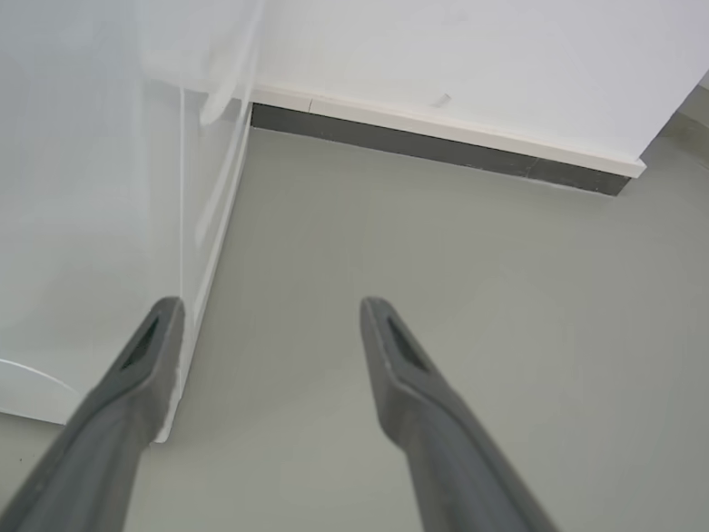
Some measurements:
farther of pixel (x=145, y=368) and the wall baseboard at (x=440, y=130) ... the wall baseboard at (x=440, y=130)
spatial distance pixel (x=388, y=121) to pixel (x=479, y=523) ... 0.784 m
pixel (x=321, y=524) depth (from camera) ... 0.387 m
